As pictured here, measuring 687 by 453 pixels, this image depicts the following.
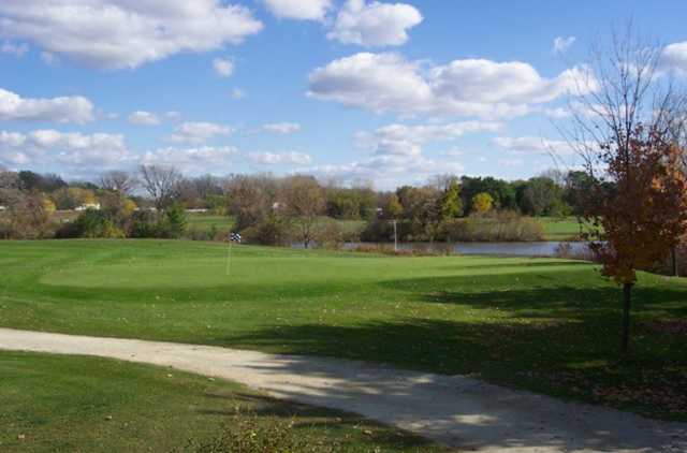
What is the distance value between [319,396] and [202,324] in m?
6.55

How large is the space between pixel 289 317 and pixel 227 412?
845cm

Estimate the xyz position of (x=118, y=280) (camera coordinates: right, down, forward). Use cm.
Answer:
(-723, 174, 2262)

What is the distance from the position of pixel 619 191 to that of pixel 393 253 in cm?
3385

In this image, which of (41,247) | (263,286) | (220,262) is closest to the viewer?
(263,286)

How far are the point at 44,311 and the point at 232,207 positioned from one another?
49.8 metres

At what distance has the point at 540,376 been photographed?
11.1m

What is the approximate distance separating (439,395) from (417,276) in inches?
576

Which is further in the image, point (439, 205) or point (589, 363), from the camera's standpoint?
point (439, 205)

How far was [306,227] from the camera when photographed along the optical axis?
194ft

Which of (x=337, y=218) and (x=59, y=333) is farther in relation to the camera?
(x=337, y=218)

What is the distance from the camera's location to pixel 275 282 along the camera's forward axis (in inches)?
881

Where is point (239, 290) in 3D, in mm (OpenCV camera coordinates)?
(-3129, 1929, 21250)

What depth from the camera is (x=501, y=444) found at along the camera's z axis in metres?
7.75

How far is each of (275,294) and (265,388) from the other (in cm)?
1082

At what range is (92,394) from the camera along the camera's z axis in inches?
364

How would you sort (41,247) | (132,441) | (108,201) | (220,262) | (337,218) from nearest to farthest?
(132,441)
(220,262)
(41,247)
(108,201)
(337,218)

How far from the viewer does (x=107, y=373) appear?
422 inches

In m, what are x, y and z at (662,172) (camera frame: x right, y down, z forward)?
(5.52, -0.94, 12.16)

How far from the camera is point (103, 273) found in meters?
25.2

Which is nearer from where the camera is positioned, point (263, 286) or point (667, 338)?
point (667, 338)

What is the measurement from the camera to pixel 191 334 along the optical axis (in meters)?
14.7

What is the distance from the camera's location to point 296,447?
17.6 ft
